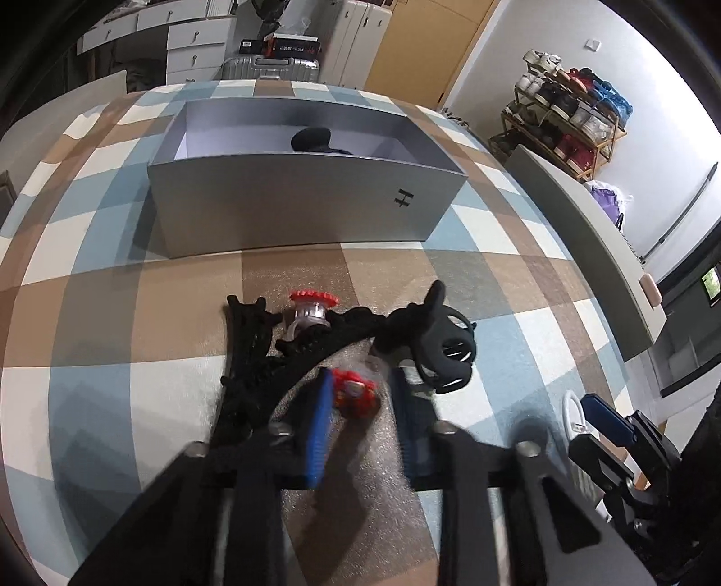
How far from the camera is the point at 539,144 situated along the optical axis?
1.054 m

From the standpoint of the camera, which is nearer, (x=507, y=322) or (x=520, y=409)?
(x=520, y=409)

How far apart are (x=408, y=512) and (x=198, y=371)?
119 millimetres

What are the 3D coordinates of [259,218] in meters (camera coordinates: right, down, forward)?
(-0.054, -0.048, 0.136)

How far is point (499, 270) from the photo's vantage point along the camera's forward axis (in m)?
0.221

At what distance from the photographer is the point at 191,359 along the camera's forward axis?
112mm

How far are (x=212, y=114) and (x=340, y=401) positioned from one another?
0.205 metres

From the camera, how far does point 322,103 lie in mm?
165

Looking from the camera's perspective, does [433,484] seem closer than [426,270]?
Yes

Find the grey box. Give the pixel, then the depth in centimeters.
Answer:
[307,212], 14.5 centimeters

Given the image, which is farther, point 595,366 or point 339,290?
point 595,366

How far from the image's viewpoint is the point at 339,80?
1.161m

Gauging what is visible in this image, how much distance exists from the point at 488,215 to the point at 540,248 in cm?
8.1

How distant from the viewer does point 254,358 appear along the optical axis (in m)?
0.112

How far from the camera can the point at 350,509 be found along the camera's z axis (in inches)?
3.91

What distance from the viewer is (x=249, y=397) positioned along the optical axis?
0.097m

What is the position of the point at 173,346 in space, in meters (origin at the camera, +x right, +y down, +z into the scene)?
(-0.091, 0.019, 0.112)

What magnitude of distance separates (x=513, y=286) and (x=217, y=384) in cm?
23.1

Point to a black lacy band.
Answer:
(252,360)

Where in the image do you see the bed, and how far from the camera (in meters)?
(134, 316), 0.110 meters
